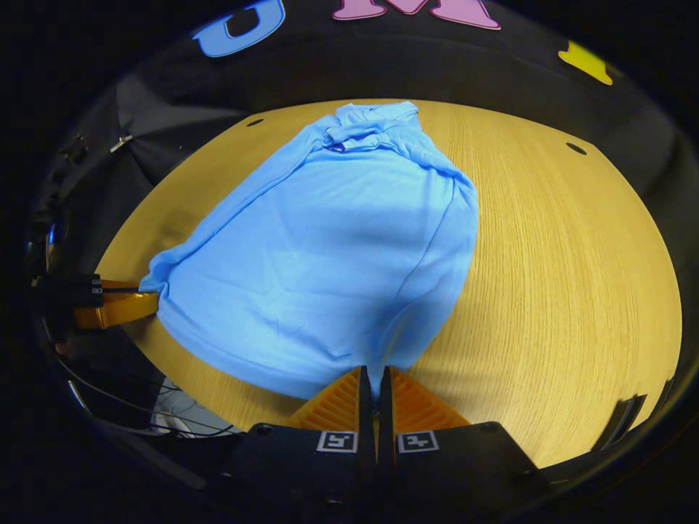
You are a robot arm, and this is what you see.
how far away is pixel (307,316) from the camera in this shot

I'd estimate 6.3 inches.

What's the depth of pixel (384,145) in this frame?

It's about 10.7 inches away.

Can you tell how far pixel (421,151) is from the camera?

Close to 9.7 inches.

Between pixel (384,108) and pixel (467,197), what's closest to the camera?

Pixel (467,197) is in front.

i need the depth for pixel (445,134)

11.9 inches from the camera.

